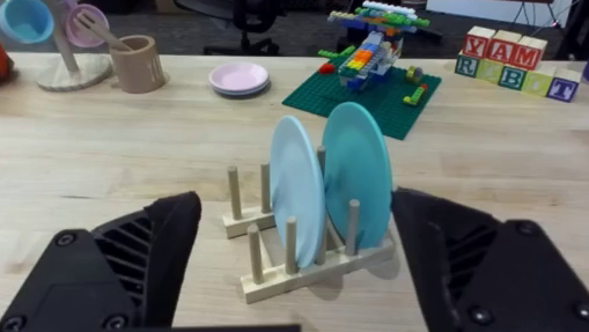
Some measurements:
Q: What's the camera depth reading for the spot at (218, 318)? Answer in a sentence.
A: The spot at (218, 318) is at a depth of 31.2 centimeters.
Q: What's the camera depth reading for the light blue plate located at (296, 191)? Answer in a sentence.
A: The light blue plate located at (296, 191) is at a depth of 31.4 centimeters.
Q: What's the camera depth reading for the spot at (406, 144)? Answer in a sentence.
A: The spot at (406, 144) is at a depth of 47.2 centimeters.
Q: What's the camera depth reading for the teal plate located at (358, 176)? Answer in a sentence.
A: The teal plate located at (358, 176) is at a depth of 31.9 centimeters.
